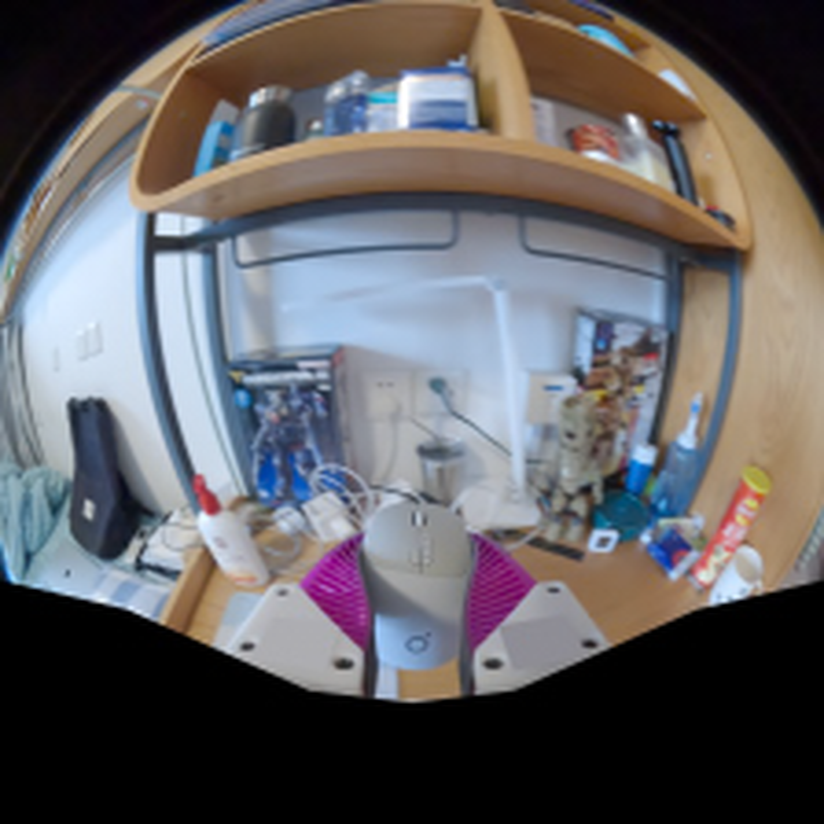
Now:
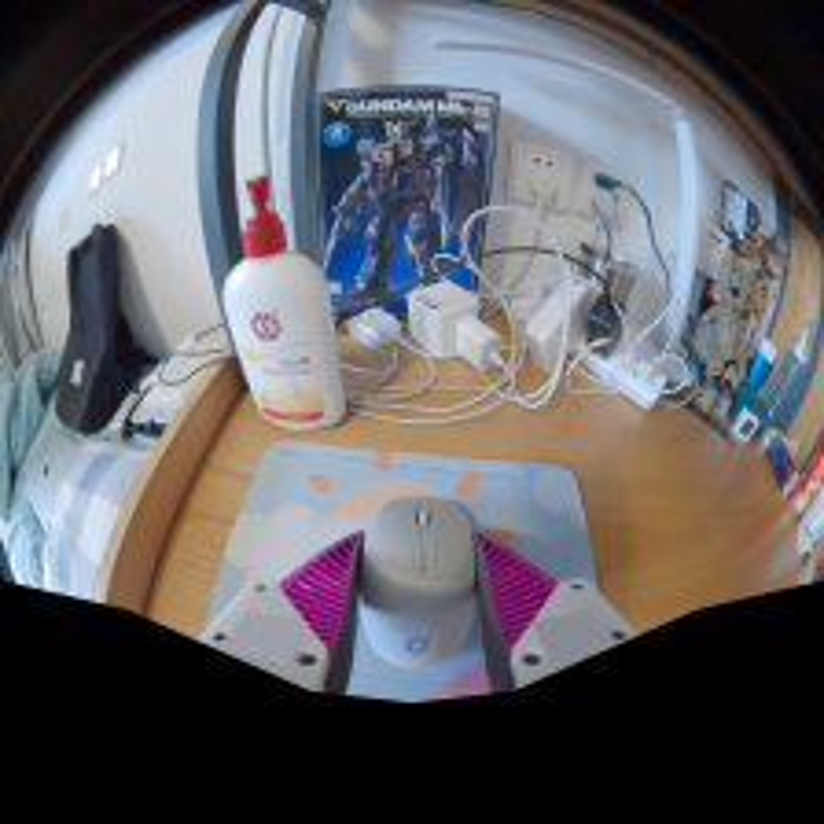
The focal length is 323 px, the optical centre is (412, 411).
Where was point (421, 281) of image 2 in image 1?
[312, 491]
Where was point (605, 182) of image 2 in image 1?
[436, 385]
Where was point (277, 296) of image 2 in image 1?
[222, 531]
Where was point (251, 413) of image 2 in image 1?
[220, 577]
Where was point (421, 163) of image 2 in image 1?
[294, 419]
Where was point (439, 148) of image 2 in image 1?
[303, 408]
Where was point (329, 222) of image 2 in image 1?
[251, 456]
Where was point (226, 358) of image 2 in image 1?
[203, 546]
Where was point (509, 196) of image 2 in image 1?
[364, 418]
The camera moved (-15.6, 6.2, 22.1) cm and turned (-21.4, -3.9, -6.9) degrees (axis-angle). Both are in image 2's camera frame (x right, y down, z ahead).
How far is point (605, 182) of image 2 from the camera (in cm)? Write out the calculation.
In image 1: (436, 385)
Lens distortion: too large to triangulate
Depth ≈ 27.3 cm
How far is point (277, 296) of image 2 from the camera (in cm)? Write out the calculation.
In image 1: (222, 531)
Lens distortion: too large to triangulate
Depth ≈ 18.2 cm
